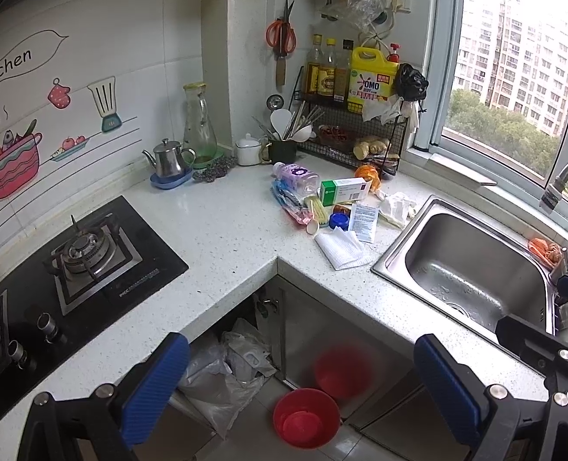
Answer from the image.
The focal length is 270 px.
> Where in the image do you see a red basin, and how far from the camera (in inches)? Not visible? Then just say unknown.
x=306, y=418, 32 inches
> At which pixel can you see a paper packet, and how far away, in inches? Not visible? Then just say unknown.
x=365, y=223, 21 inches
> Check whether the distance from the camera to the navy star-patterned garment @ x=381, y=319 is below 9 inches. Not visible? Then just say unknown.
unknown
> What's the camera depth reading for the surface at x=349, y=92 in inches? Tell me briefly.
It's 27 inches away.
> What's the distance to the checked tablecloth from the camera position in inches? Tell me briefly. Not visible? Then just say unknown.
unknown
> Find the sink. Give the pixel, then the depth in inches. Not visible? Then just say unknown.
x=464, y=264, 25 inches
